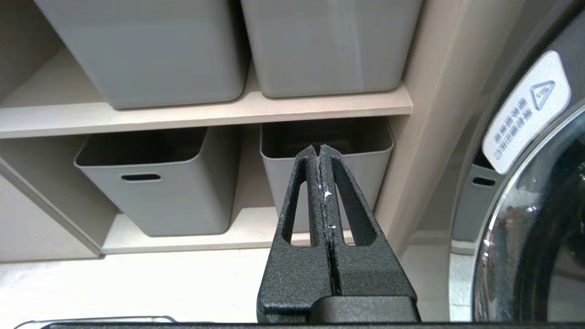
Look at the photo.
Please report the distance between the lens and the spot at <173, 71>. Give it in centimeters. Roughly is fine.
43
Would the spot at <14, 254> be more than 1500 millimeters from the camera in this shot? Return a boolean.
false
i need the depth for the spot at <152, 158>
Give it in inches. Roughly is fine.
32
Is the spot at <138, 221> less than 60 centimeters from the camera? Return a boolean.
false
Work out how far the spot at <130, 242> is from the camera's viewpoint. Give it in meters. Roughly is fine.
0.78
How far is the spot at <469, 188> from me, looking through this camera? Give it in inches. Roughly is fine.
12
